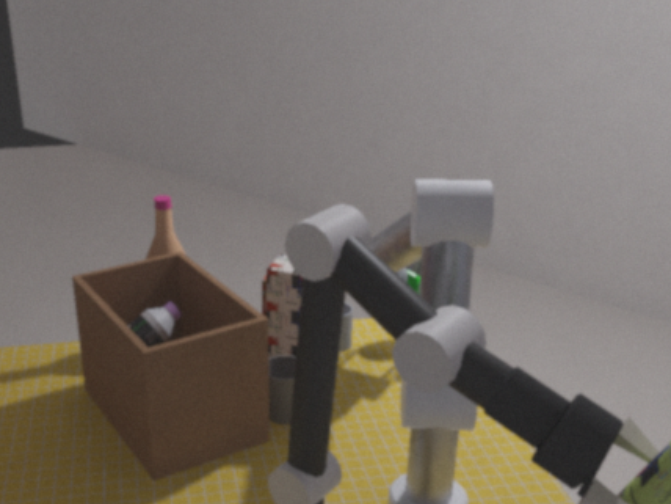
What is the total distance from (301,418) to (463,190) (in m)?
0.34

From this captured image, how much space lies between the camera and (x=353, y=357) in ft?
5.38

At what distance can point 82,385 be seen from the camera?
4.964ft

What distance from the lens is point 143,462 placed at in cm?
130.0

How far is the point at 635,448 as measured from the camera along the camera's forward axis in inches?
34.91

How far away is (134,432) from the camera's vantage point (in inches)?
51.50

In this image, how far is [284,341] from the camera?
157.1cm

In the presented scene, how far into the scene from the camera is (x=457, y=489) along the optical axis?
123.9 cm

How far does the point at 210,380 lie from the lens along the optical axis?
1.27m

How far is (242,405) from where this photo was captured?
1324 millimetres

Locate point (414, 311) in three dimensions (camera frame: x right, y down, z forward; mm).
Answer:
(80, 62, 909)

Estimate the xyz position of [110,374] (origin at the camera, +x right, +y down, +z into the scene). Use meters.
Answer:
(-0.354, 0.192, 1.348)

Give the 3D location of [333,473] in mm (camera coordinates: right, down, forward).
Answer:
(-3, 287, 1131)
